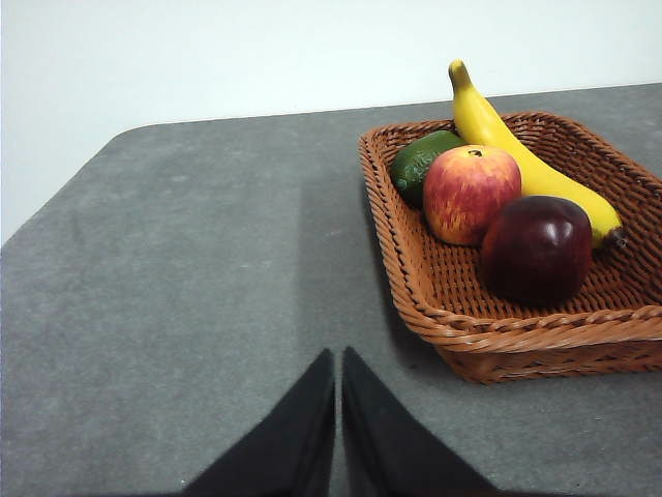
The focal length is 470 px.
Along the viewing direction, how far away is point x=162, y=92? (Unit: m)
0.67 metres or so.

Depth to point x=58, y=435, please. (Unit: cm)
About 25 centimetres.

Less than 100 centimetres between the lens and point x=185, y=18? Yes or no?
yes

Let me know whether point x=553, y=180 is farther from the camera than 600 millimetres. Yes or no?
no

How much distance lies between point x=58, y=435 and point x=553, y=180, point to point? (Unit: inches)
roughly 14 inches

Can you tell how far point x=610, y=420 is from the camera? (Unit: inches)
9 inches from the camera.

